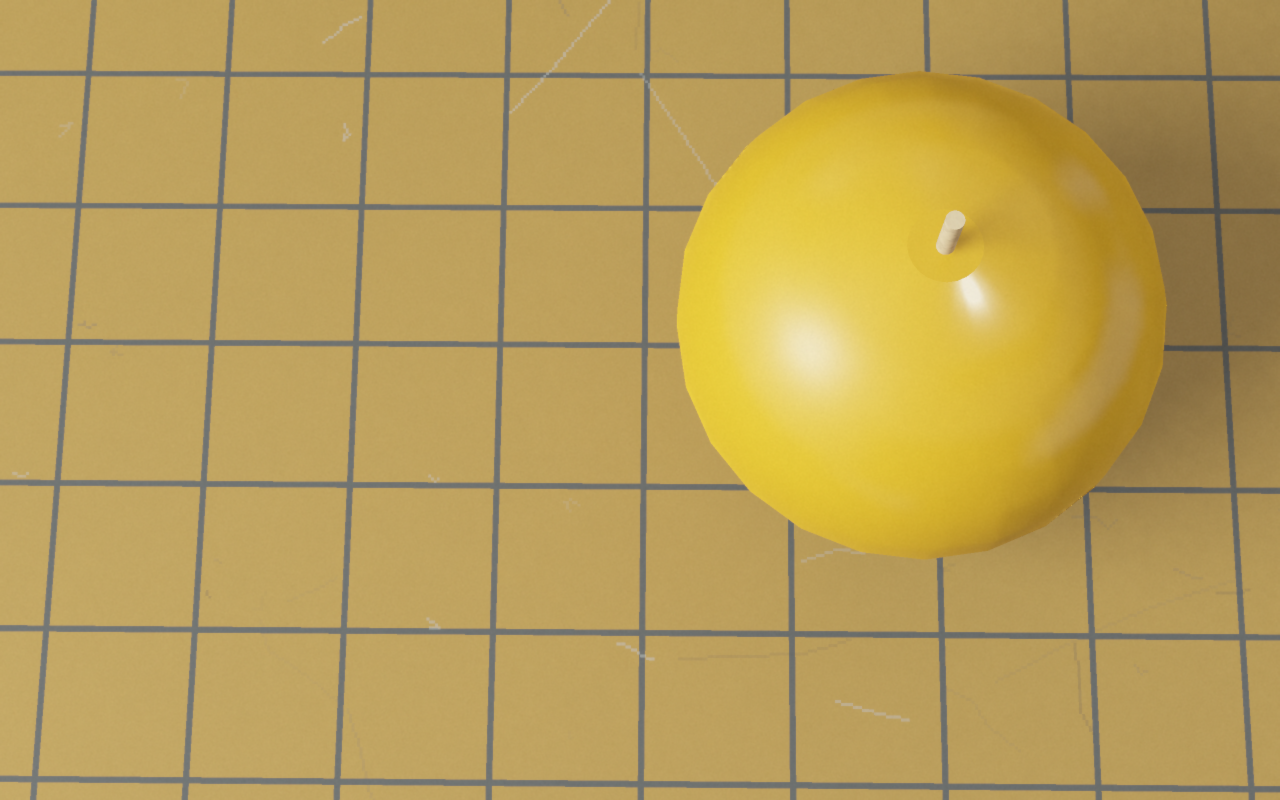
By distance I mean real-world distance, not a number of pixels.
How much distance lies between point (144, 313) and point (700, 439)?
3.59 inches

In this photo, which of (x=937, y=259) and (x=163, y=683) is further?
(x=163, y=683)

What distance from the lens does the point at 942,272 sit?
28.9 centimetres

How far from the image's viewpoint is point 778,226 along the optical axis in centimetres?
29.7

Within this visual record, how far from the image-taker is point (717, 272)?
0.304 meters

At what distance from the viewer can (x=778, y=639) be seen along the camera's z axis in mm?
342

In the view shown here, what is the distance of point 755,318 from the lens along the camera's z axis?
0.298 m

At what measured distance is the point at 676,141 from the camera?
36.3 centimetres

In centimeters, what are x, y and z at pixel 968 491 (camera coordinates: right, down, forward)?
(4.4, 1.2, 29.7)

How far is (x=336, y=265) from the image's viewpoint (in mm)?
358

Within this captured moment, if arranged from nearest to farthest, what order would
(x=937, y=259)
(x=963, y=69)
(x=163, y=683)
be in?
(x=937, y=259), (x=163, y=683), (x=963, y=69)

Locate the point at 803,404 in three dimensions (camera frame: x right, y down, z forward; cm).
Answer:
(2.2, 0.1, 29.5)

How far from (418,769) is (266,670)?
1.11 inches

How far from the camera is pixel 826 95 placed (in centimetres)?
31.4

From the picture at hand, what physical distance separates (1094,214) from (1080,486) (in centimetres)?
3.8

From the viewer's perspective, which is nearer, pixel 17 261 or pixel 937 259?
pixel 937 259

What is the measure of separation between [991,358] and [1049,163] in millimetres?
29

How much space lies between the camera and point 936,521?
30.1 cm

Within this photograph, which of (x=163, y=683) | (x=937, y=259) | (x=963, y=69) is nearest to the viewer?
(x=937, y=259)

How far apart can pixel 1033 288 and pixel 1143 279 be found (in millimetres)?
20

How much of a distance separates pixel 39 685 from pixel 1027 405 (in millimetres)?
157

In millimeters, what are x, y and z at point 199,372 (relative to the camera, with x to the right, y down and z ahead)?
(-70, -4, 354)

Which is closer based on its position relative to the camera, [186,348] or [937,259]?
[937,259]
